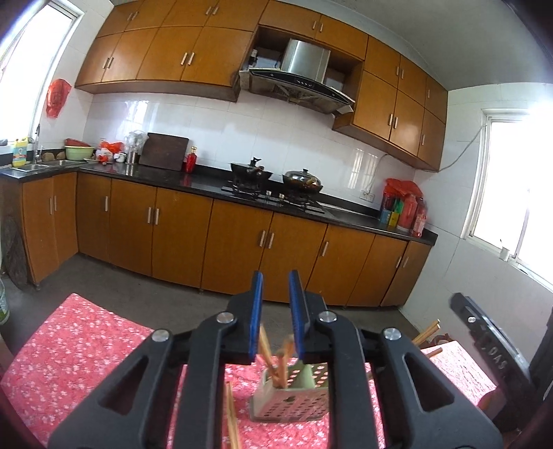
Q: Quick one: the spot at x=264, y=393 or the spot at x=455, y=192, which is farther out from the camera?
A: The spot at x=455, y=192.
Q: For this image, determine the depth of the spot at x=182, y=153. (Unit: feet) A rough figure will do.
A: 5ft.
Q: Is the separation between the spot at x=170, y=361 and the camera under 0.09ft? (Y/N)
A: N.
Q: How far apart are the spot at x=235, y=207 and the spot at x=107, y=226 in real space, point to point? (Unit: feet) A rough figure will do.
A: 3ft.
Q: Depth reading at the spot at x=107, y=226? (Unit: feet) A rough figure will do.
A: 4ft.
